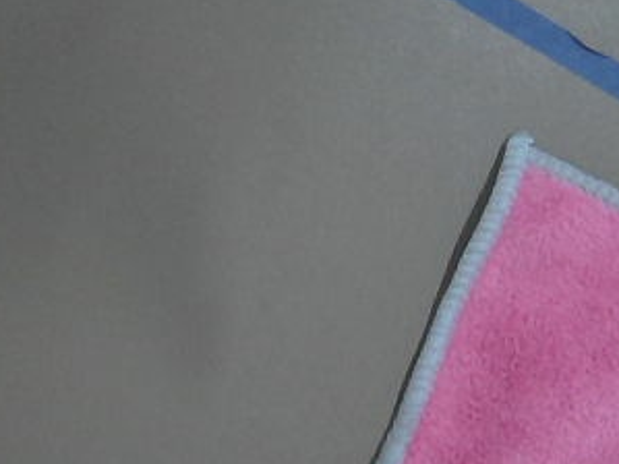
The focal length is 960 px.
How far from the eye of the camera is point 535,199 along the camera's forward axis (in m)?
0.280

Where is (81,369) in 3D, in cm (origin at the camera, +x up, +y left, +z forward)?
(-3.4, 5.7, 23.5)

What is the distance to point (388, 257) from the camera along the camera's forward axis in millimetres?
264

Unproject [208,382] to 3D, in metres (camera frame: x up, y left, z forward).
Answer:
(-0.039, 0.026, 0.245)

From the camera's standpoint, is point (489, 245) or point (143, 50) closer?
point (143, 50)

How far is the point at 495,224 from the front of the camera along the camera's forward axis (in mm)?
275

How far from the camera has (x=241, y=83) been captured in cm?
25.3

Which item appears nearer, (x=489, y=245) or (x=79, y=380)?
(x=79, y=380)

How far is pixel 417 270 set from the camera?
0.267 meters

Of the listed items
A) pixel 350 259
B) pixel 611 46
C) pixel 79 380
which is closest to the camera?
pixel 79 380

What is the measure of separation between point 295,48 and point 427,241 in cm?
6.3

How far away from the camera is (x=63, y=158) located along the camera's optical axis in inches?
9.31

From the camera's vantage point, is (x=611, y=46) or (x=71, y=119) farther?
(x=611, y=46)

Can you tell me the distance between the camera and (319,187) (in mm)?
259

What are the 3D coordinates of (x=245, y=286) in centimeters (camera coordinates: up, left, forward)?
(-1.4, 1.7, 25.0)

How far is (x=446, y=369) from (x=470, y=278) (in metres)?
0.026

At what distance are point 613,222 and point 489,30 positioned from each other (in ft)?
0.219

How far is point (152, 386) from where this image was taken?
241 millimetres

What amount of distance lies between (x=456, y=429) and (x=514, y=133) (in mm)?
85

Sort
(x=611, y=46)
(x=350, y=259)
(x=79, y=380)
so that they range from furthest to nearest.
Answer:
(x=611, y=46) > (x=350, y=259) > (x=79, y=380)

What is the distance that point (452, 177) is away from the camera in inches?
10.70

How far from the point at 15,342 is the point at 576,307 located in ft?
0.518
